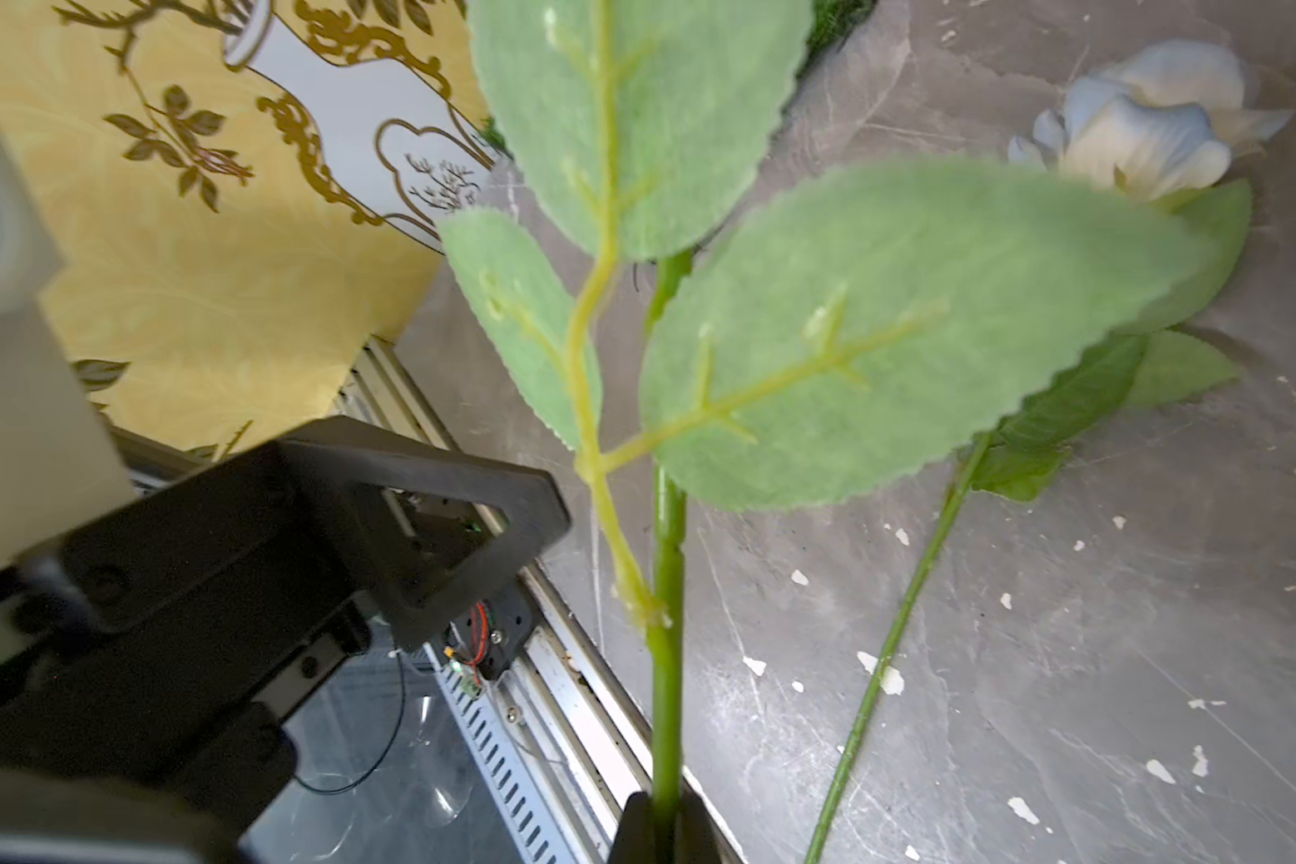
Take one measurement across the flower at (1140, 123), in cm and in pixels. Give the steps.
True span ≈ 6.0 cm
Edges: (1098, 71), (1193, 188)
Span in the image = √((1193 − 1098)² + (188 − 71)²) = 151 px
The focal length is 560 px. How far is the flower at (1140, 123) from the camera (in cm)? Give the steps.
Distance = focal length × true span ÷ span in the image = 560 × 6.0 ÷ 151 = 22.3 cm
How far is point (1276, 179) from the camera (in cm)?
24.1
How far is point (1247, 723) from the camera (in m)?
0.217
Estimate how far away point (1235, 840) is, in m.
0.214
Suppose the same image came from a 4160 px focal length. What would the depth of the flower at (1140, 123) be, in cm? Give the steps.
Distance = focal length × true span ÷ span in the image = 4160 × 6.0 ÷ 151 = 165.3 cm
